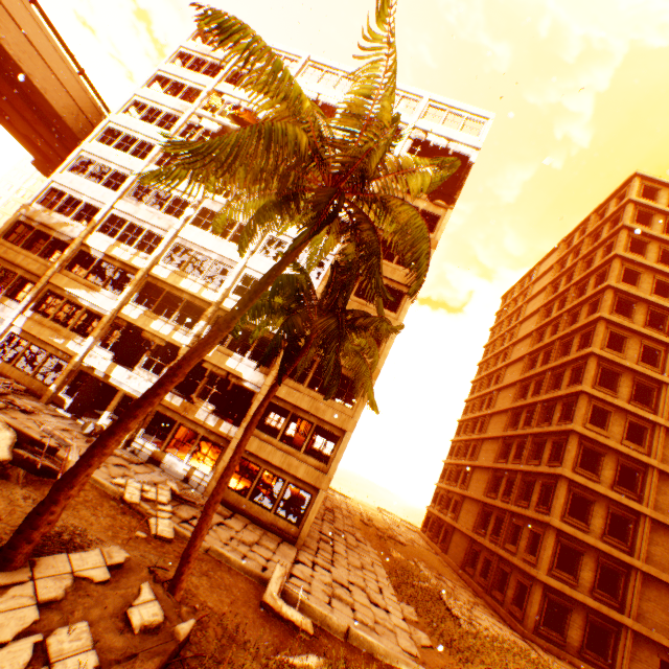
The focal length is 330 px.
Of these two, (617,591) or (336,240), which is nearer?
(336,240)

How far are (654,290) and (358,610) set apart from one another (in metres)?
33.3

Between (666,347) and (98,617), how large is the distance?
1340 inches

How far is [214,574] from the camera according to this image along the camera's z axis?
9781 mm

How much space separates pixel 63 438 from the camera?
1010 cm

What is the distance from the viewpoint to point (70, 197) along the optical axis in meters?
22.2

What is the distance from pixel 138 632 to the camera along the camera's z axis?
5.42m

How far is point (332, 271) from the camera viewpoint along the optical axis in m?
9.88

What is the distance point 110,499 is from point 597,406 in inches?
1109

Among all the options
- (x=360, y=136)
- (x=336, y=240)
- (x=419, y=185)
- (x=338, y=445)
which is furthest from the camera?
(x=338, y=445)

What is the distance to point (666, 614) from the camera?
1922 centimetres

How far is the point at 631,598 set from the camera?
19234 mm

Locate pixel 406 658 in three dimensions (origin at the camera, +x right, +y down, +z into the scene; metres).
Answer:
(2.17, 9.82, 10.15)

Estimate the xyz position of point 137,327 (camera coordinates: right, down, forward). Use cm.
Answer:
(-1250, -43, 2122)

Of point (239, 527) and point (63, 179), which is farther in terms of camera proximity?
point (63, 179)

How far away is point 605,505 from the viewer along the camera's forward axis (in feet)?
69.1

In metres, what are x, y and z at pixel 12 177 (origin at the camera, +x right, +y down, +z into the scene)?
(-62.54, -30.51, 64.88)

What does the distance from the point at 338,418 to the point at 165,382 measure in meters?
11.5

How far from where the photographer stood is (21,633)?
15.7ft

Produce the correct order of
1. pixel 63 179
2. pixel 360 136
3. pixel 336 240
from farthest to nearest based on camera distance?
pixel 63 179, pixel 336 240, pixel 360 136

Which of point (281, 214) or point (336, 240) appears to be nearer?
point (281, 214)

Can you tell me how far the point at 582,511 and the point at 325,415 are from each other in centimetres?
2295

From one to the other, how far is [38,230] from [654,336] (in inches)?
1685
